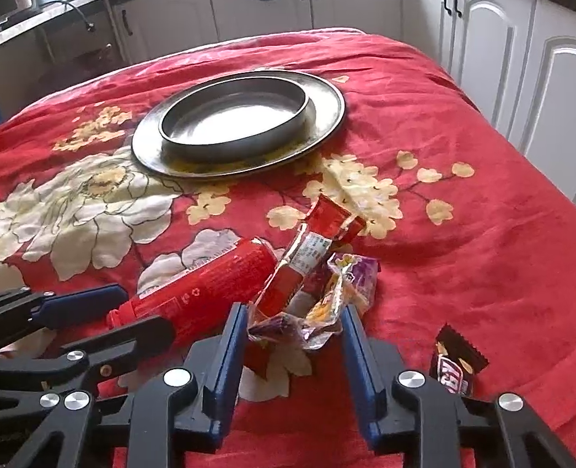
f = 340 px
From the look of it, the spot at [342, 132] is 26.6 cm from the camera.
Of the big plate near [330, 120] and the red flowered cloth near [490, 255], the lower depth value goes to the red flowered cloth.
The metal pan near [236, 123] sits 30.1 cm from the camera.
Comparing the spot at [338, 304] with the spot at [148, 176], the object at greater depth is the spot at [148, 176].
Relative to the camera, the spot at [44, 89] sits at a depth of 103.5 cm.
